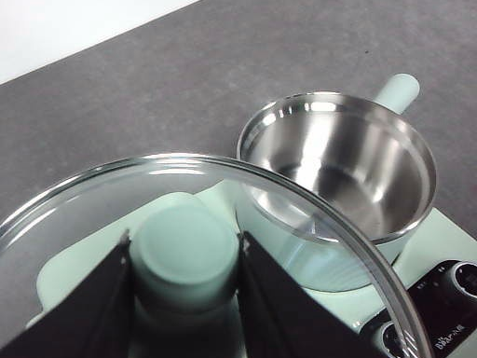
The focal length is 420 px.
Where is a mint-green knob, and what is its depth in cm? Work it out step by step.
Pixel: (183, 250)
Edges: (183, 205), (183, 312)
Apparent span = 312 - 205 = 107 px
Actual span ≈ 2.6 cm
Depth = focal length * actual span / apparent span = 420 * 2.6 / 107 = 10.2 cm
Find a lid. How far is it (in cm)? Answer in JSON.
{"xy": [31, 263], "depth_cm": 16.2}
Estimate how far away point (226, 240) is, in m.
0.105
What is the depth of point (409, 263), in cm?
37.4
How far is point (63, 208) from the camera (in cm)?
17.3
